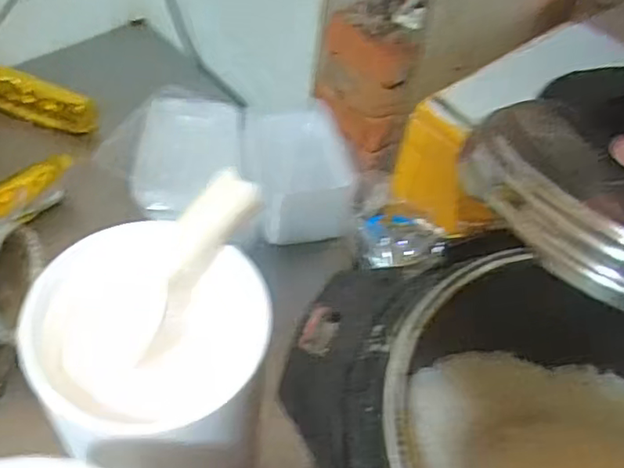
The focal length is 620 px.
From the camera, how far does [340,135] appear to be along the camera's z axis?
2.504 ft

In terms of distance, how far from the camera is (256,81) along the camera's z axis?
36.68 inches

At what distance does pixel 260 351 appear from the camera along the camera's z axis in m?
0.414

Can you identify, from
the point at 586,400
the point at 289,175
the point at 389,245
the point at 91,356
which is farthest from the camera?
the point at 289,175

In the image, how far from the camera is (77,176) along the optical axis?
2.500 ft

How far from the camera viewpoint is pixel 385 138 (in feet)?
2.490

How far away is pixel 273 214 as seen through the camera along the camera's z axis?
0.718m

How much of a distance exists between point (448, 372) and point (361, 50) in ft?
1.293

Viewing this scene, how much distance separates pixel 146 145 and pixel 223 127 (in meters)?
0.100

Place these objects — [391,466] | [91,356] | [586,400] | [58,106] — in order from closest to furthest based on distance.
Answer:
[391,466], [91,356], [586,400], [58,106]

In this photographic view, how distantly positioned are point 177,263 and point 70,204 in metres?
0.403

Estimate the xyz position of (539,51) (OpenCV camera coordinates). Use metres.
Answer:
(0.271, -0.218, 0.755)

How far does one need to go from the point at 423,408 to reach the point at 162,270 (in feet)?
0.756

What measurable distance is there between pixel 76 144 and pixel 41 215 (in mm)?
194

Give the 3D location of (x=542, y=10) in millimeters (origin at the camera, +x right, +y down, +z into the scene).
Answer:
(275, -267, 755)

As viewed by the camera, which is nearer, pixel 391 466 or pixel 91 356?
pixel 391 466

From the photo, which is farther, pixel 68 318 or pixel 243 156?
pixel 243 156

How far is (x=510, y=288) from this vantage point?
0.664 meters

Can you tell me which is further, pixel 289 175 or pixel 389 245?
pixel 289 175

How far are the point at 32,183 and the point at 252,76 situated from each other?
360mm

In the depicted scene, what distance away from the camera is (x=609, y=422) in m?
0.464

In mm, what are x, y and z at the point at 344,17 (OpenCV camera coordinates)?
(38, -251, 717)

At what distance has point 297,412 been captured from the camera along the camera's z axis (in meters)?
0.376
